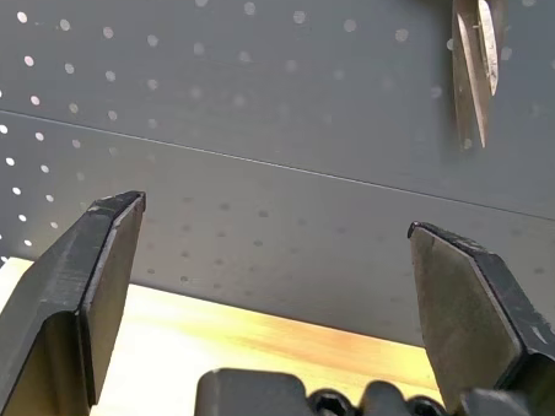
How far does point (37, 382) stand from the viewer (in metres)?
0.072

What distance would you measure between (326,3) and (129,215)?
0.478 ft

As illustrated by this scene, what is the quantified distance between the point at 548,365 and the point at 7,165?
0.303m

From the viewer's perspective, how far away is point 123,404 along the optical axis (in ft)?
0.936

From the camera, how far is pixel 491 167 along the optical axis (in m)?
0.247

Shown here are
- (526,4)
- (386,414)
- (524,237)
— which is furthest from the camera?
(524,237)

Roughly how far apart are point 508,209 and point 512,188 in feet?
0.045

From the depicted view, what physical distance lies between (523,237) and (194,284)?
0.205 m

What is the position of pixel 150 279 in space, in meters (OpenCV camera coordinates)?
(-0.090, 0.050, 0.339)

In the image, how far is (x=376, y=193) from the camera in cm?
26.7

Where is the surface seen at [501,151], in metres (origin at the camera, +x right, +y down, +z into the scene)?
(0.108, -0.027, 0.240)

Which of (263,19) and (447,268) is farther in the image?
(263,19)

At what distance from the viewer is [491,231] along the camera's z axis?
27.2 centimetres

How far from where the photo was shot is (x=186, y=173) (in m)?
0.276

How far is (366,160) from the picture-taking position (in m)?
0.255

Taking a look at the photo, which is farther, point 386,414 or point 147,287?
point 147,287

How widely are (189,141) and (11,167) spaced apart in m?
0.122

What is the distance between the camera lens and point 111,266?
3.73 inches

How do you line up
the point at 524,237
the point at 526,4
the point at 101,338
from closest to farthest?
the point at 101,338 < the point at 526,4 < the point at 524,237

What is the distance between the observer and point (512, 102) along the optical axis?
22.4 centimetres

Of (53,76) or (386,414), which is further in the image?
(53,76)

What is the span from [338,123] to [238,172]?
0.204 feet

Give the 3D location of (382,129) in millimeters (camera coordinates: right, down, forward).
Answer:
(51, -39, 242)
